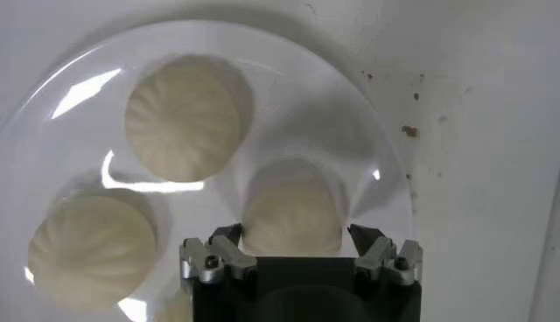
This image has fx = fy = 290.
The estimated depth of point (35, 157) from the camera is 20.1 cm.
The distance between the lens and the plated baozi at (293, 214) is 22.7 cm.
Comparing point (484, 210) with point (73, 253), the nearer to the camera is point (73, 253).
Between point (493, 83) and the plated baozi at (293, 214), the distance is 20.0 cm.
